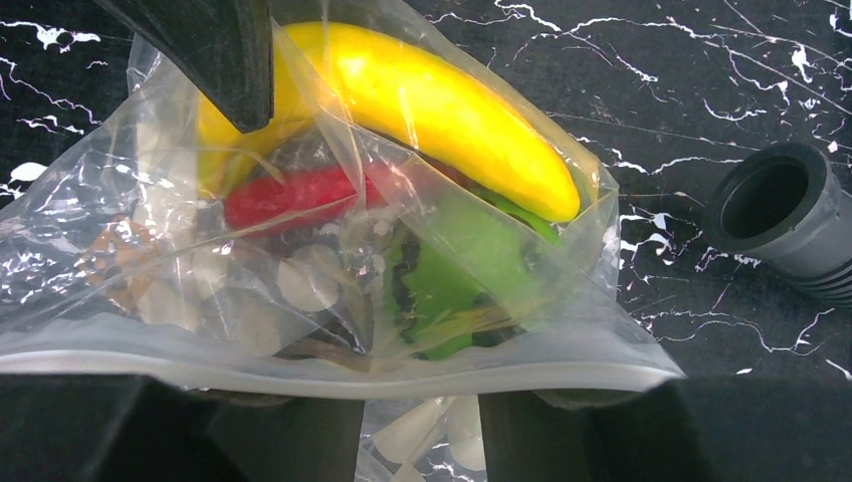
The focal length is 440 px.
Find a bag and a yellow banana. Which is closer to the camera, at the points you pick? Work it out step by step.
Bag: at (359, 251), depth ≈ 18.3 cm
Yellow banana: at (409, 95), depth ≈ 14.8 cm
Compare the depths: 14.8 < 18.3
Closer: yellow banana
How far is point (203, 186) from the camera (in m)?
0.184
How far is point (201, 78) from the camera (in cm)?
11.6
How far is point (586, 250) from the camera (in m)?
0.222
